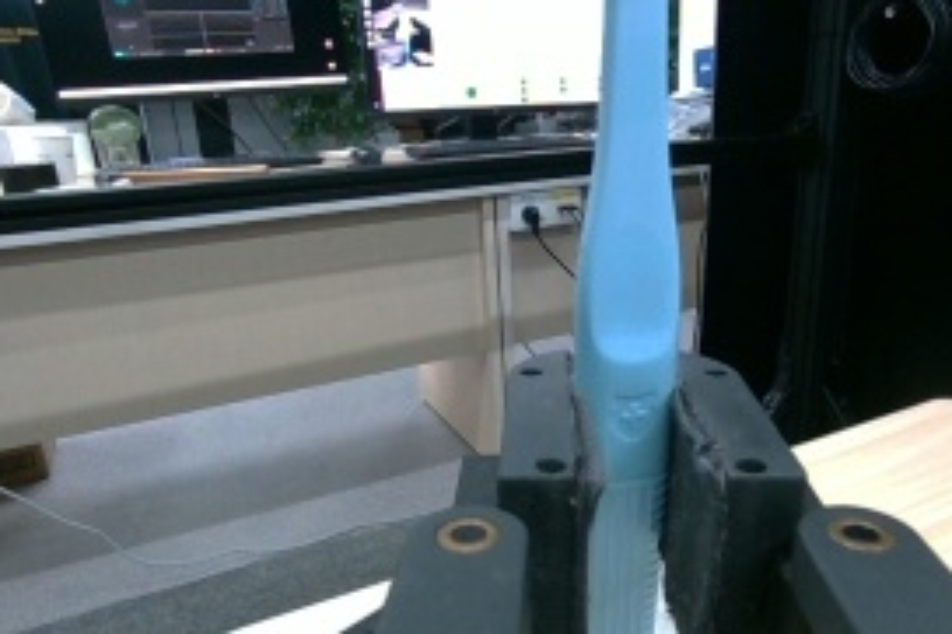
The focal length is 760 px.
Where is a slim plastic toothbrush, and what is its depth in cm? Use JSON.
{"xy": [624, 331], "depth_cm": 8.8}
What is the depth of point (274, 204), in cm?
93.3
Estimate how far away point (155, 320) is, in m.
1.349
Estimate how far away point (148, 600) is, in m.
1.399
